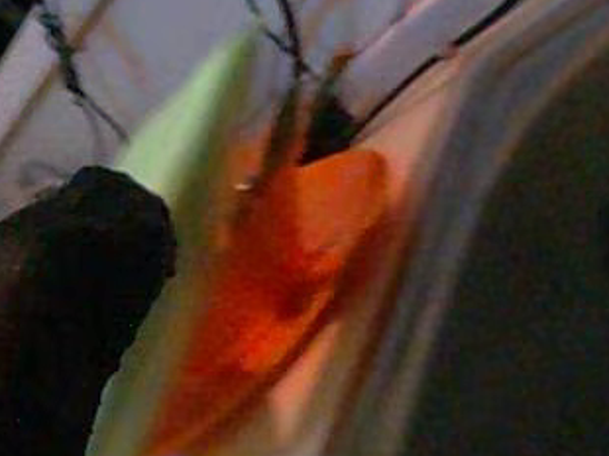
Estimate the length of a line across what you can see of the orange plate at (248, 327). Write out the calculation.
Physical size ≈ 17.5 cm
Endpoints: (180, 450), (348, 150)
Size in pixels = √((348 − 180)² + (450 − 150)²) = 344 px
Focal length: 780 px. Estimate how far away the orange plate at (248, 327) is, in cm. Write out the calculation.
Depth = focal length × physical size / size in pixels = 780 × 17.5 / 344 = 39.7 cm
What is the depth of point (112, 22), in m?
0.588
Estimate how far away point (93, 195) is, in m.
0.091
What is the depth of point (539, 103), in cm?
35.5
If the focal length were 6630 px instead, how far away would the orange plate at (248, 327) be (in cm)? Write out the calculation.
Depth = focal length × physical size / size in pixels = 6630 × 17.5 / 344 = 337.3 cm
